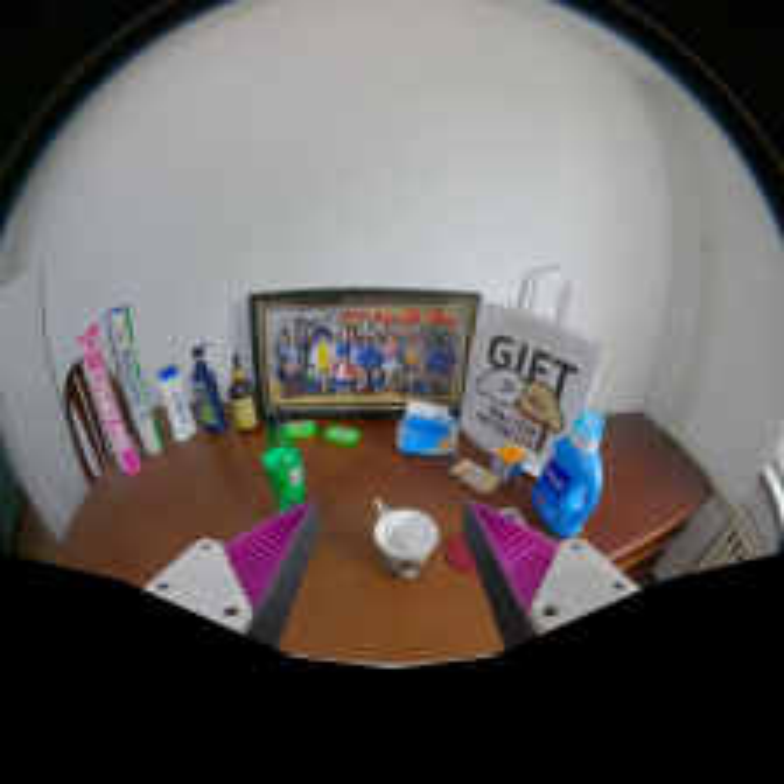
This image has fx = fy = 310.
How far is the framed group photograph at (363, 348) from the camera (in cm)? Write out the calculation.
True size ≈ 33.1 cm
Endpoints: (363, 291), (365, 414)
Size in the image = sqrt((365 - 363)^2 + (414 - 291)^2) = 123 px
Depth = focal length * true size / size in the image = 310 * 33.1 / 123 = 83.4 cm
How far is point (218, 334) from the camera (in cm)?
79.5
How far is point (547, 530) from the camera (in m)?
0.510
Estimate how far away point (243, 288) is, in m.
0.749
